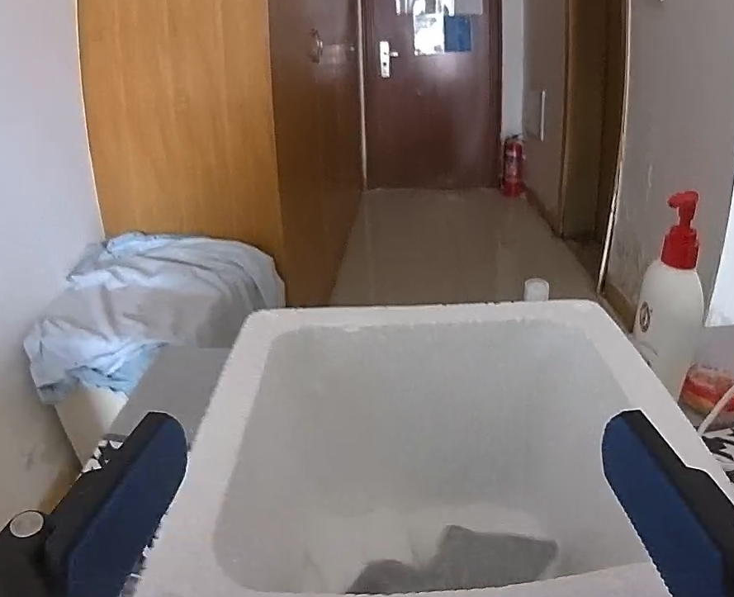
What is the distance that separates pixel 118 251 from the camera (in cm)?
134.2

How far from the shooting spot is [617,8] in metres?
1.827

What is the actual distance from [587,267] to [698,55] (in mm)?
1345

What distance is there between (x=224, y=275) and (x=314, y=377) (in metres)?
1.041

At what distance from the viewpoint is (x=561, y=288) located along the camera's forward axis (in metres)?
2.202

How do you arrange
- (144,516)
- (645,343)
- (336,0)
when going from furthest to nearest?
(336,0)
(645,343)
(144,516)

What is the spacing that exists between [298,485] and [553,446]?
12.9cm

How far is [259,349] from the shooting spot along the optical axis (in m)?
0.220

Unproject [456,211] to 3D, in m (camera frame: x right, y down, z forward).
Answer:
(0.576, -0.559, 3.226)

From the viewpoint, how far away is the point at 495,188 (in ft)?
12.201

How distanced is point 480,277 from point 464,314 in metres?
2.176

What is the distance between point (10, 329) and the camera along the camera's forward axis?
3.249 feet

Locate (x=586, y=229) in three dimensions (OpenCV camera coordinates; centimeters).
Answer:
(124.3, -38.3, 267.5)

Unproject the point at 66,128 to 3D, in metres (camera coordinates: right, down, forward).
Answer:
(-0.833, -0.450, 1.164)

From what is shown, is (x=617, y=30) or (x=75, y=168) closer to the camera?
(x=75, y=168)

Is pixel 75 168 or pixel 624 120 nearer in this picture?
pixel 75 168

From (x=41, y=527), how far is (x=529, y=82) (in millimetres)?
3607

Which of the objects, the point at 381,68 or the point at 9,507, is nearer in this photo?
the point at 9,507

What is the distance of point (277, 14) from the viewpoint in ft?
3.904

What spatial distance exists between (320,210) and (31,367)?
1.243 metres

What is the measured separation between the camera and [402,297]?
2.220 meters

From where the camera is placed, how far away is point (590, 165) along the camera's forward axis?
2.521 m

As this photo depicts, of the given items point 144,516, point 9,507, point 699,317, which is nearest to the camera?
point 144,516
